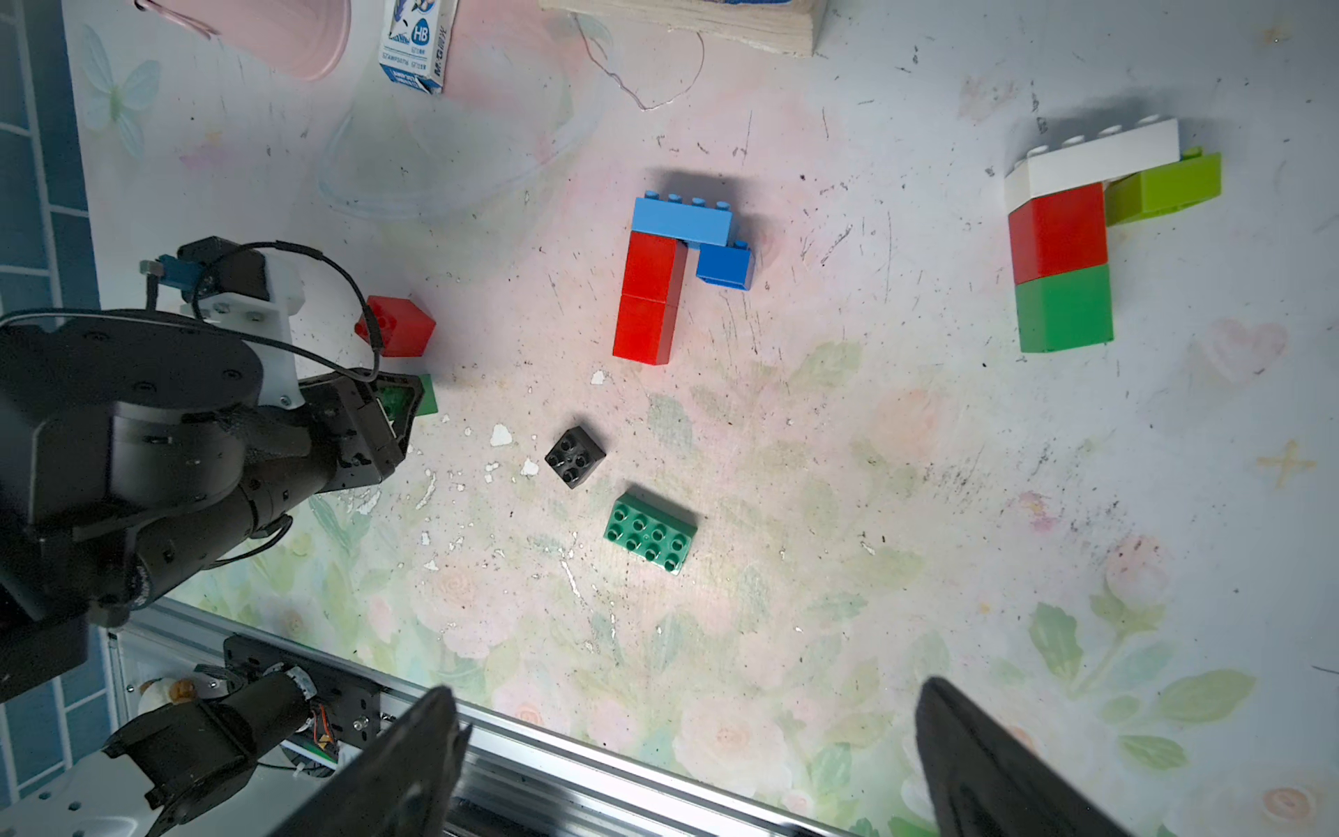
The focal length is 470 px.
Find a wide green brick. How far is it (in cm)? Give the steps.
Position in the image: (1067, 300)
Endpoints: (1059, 274), (1071, 347)
Span in pixels = sqrt((1071 - 1059)^2 + (347 - 274)^2) = 74 px
True span: about 3.8 cm
Distance = focal length * true span / span in pixels = 470 * 3.8 / 74 = 24.1 cm
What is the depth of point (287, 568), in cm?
48.5
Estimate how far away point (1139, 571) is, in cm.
29.3
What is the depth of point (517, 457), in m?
0.40
